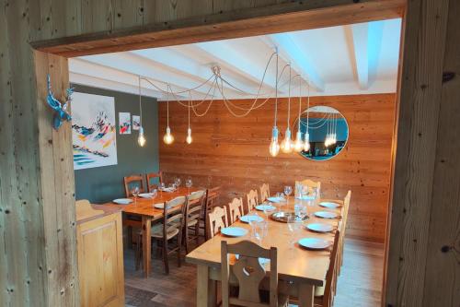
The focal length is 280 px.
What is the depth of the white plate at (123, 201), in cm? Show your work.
Endpoints: (112, 201), (132, 201)
Real size ≈ 27.0 cm
Size in pixels = 132 - 112 = 20 px
Depth = focal length × real size / size in pixels = 280 × 27.0 / 20 = 378.0 cm
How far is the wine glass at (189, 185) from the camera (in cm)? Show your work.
Endpoints: (189, 177), (189, 193)
Real size ≈ 26.5 cm
Size in pixels = 193 - 177 = 16 px
Depth = focal length × real size / size in pixels = 280 × 26.5 / 16 = 463.8 cm
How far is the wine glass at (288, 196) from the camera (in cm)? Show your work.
Endpoints: (288, 185), (288, 208)
Real size ≈ 31.0 cm
Size in pixels = 208 - 185 = 23 px
Depth = focal length × real size / size in pixels = 280 × 31.0 / 23 = 377.4 cm
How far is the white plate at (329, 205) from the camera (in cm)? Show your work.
Endpoints: (319, 203), (340, 206)
Real size ≈ 28.1 cm
Size in pixels = √((340 - 319)² + (206 - 203)²) = 21 px
Depth = focal length × real size / size in pixels = 280 × 28.1 / 21 = 374.7 cm
